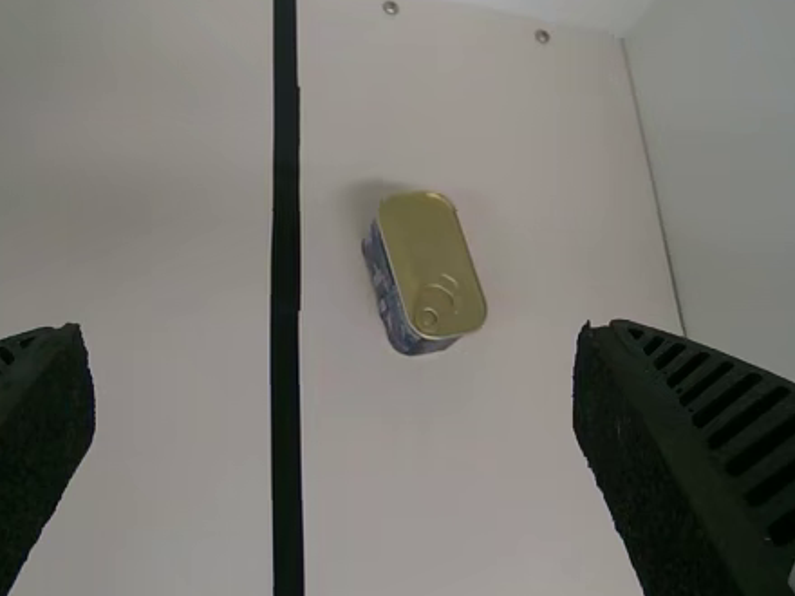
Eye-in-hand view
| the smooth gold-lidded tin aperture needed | 65 mm |
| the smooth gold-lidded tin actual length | 103 mm |
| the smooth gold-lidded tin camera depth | 446 mm |
